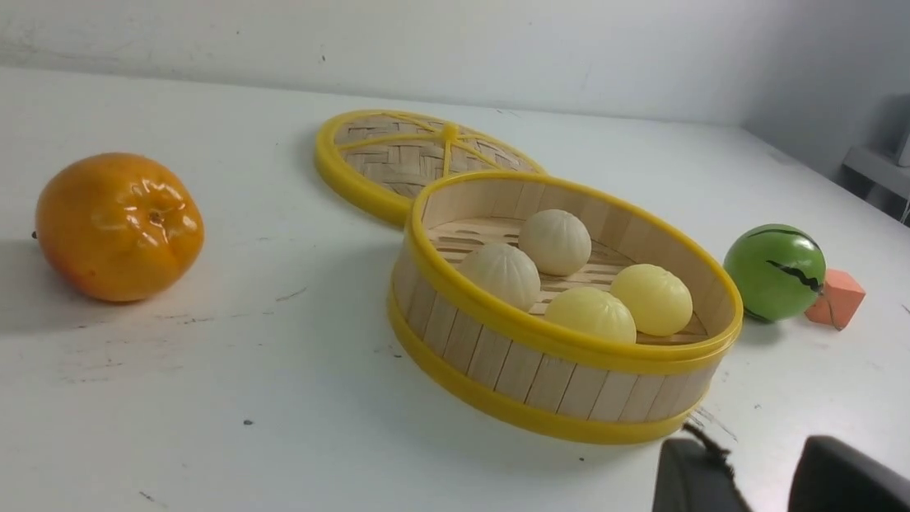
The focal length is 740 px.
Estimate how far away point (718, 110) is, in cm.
112.8
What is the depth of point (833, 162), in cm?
135.1
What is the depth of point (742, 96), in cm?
113.5
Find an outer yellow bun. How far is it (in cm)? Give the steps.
Location: (648, 289)
Endpoints: (630, 266), (680, 330)
Span in pixels = sqrt((680 - 630)^2 + (330 - 266)^2) = 81 px
Real span: about 5.3 cm
Depth = focal length * real span / span in pixels = 740 * 5.3 / 81 = 48.4 cm
